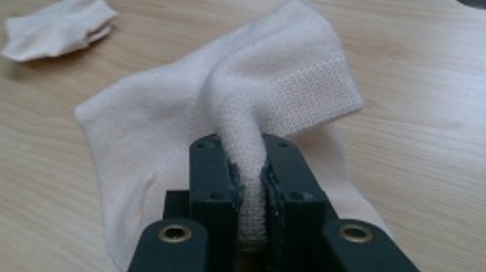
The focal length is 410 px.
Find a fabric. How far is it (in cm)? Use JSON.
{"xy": [59, 29], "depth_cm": 32.7}
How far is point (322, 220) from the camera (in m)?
0.075
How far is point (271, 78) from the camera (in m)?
0.121
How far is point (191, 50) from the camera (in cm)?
32.2
